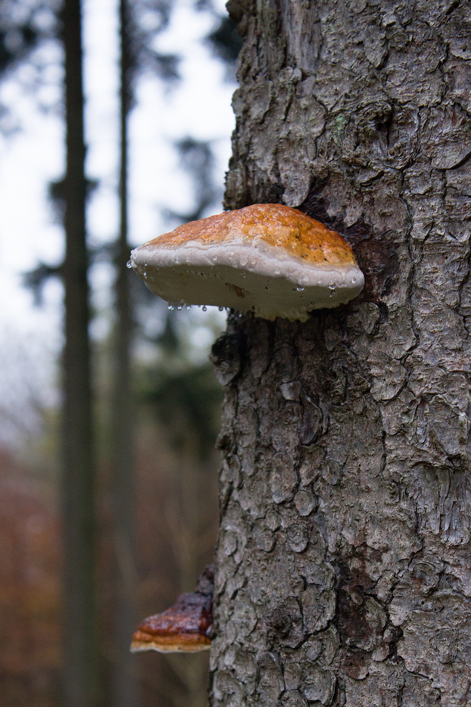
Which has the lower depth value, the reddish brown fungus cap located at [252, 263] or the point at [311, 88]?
reddish brown fungus cap located at [252, 263]
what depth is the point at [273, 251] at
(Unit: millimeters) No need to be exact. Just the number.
329
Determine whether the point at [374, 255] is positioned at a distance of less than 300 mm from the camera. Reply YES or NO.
NO
